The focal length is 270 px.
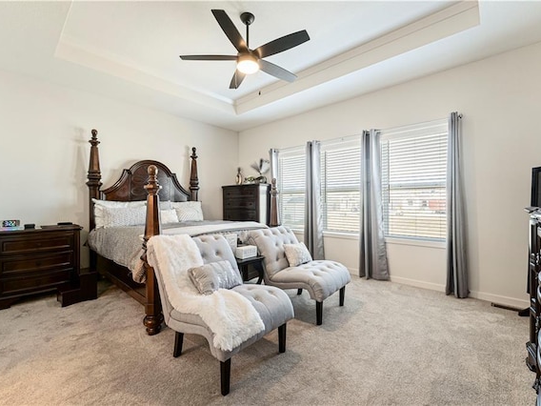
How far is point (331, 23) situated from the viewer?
2.85 meters

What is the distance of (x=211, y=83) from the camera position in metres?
4.28

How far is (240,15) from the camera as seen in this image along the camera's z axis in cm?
271

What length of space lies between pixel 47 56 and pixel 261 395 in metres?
4.06

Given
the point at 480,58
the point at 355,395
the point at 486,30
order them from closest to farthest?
the point at 355,395 → the point at 486,30 → the point at 480,58

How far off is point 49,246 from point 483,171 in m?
5.25

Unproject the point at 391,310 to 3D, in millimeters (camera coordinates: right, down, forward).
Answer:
(1326, 1166, 2897)

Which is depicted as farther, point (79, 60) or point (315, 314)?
point (79, 60)

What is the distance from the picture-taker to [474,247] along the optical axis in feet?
10.5

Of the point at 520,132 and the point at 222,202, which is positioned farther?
the point at 222,202

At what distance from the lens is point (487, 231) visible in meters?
3.12

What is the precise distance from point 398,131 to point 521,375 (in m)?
3.02

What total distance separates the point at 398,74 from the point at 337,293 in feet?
9.69

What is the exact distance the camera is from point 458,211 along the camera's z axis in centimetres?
322

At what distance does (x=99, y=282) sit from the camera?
412cm

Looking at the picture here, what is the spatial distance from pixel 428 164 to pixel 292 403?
3.37 meters

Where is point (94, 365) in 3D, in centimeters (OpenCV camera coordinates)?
(-126, 117, 198)

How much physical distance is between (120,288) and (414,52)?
179 inches

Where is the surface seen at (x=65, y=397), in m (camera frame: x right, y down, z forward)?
(-1.23, 1.17, 1.66)

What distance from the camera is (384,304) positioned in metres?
3.06

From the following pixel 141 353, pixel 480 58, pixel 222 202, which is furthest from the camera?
pixel 222 202

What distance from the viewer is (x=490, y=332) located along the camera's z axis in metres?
2.36
